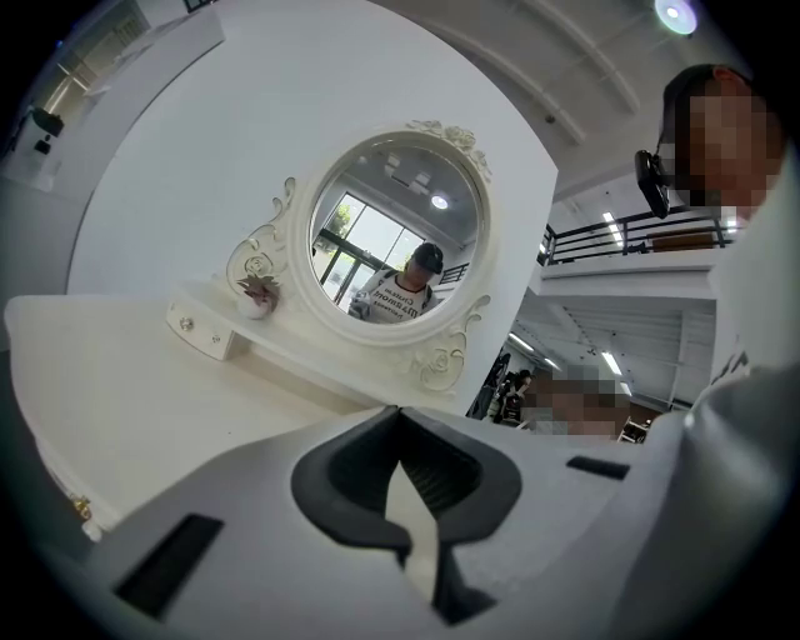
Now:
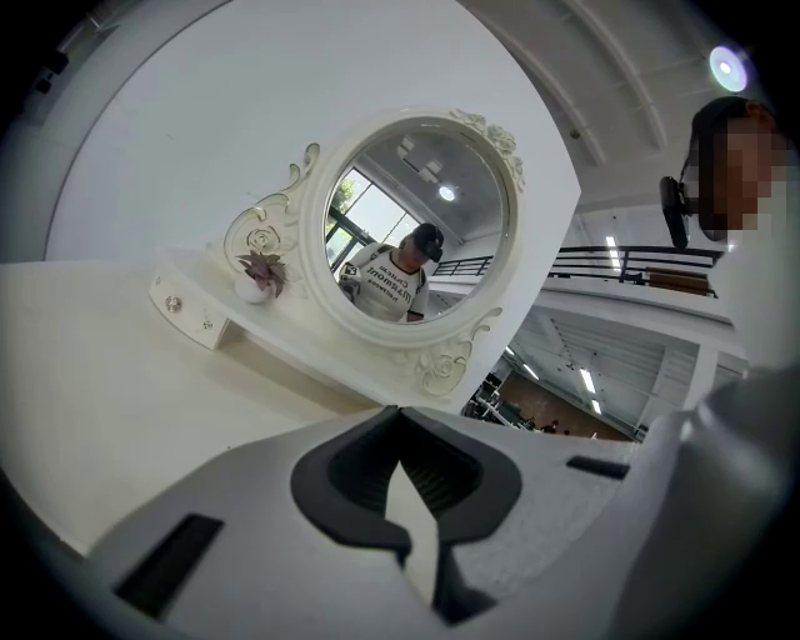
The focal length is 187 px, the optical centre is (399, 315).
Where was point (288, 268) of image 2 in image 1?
[282, 286]
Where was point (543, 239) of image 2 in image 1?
[526, 224]
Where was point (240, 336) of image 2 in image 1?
[246, 350]
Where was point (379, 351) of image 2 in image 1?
[373, 352]
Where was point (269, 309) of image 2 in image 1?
[269, 323]
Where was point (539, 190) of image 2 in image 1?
[509, 177]
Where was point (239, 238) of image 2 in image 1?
[238, 266]
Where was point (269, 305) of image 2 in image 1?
[268, 320]
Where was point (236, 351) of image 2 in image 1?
[244, 363]
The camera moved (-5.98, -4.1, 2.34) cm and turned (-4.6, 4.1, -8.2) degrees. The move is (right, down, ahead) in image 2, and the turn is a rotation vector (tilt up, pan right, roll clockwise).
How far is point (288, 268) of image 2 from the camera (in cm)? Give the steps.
Match in image 1: (282, 286)
Lens distortion: too large to triangulate
Depth by eye ≈ 34.0 cm
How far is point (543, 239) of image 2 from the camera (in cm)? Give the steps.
Match in image 1: (526, 224)
Lens distortion: too large to triangulate
Depth by eye ≈ 54.7 cm
